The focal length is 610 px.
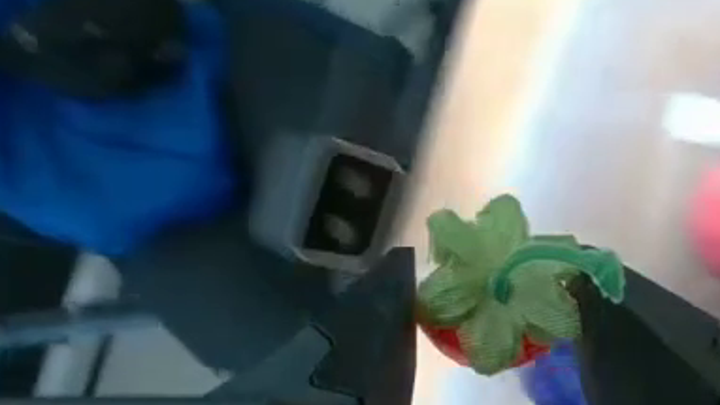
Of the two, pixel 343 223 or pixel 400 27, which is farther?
pixel 400 27

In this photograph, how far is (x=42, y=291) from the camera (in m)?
2.21

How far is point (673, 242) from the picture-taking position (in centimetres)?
17.5

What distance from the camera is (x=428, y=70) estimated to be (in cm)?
25.6

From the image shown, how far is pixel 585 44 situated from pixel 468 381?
0.417 feet

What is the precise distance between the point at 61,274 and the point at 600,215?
2.34 m

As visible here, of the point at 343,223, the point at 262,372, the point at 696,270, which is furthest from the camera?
the point at 343,223

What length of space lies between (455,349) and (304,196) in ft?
0.41

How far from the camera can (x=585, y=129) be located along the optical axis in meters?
0.20

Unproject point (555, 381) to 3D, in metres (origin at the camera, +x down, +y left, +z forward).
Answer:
(0.043, -0.047, 0.146)

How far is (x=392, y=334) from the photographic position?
76mm

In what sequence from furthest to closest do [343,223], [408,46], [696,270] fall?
[408,46] → [343,223] → [696,270]

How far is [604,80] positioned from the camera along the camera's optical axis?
0.20 meters

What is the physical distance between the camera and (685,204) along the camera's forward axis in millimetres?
174

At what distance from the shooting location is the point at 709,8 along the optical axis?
0.583 ft

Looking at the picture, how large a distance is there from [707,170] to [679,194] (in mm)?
11

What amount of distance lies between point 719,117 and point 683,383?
5.45 inches

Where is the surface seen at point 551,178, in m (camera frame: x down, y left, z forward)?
(-0.009, -0.067, 0.207)

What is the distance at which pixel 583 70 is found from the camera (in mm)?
205

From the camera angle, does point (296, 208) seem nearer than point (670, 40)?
No

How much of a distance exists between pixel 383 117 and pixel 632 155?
96 mm

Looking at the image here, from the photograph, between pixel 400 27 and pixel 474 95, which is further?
pixel 400 27

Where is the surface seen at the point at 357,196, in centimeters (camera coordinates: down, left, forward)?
(-0.2, 0.0, 22.9)
